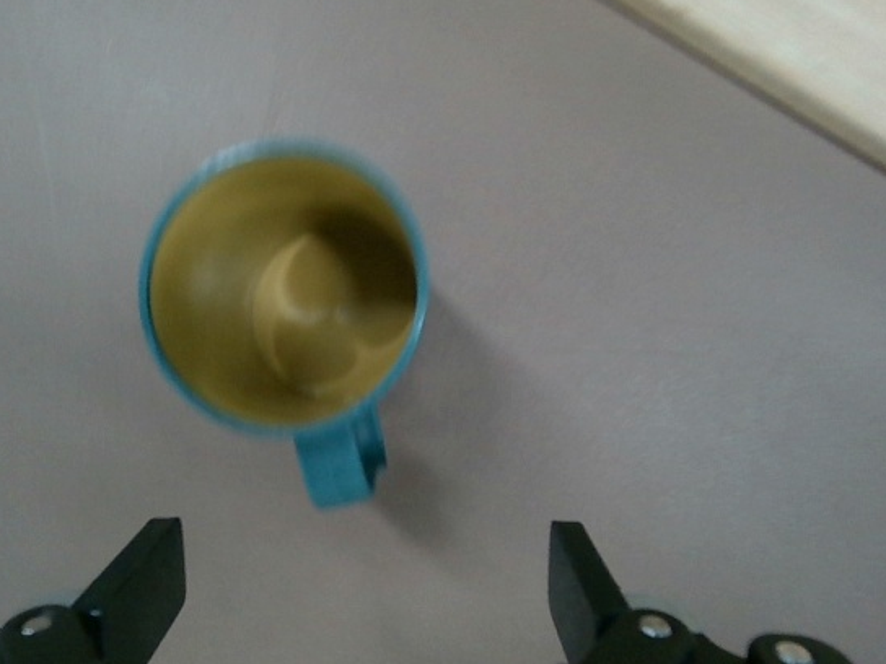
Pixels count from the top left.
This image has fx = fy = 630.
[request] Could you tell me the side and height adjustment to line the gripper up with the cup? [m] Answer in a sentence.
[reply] The lateral and vertical move bringing the gripper in line with the cup is 0.040 metres left and 0.071 metres up.
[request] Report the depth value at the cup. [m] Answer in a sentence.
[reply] The cup sits 0.265 metres from the camera.
